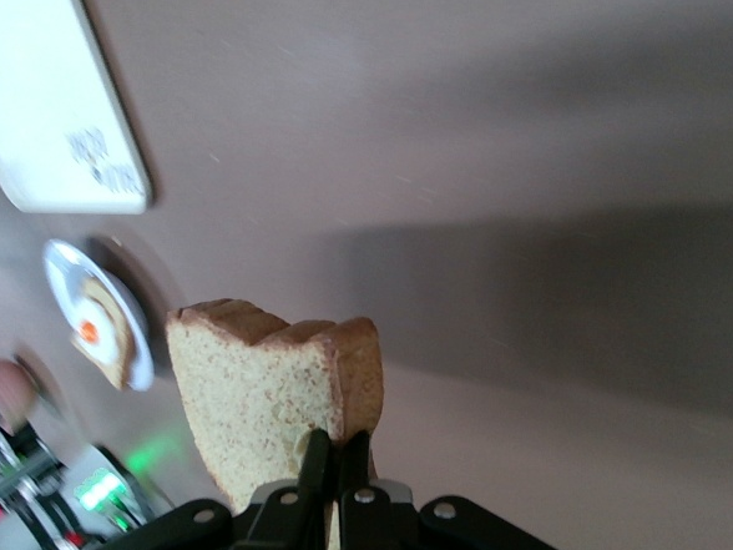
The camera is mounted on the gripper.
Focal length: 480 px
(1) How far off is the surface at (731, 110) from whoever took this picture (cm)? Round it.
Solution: 19 centimetres
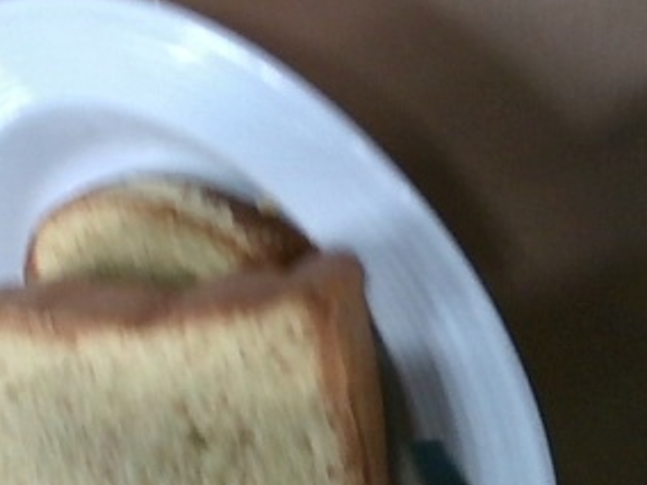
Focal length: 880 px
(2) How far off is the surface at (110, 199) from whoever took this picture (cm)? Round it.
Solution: 22 centimetres
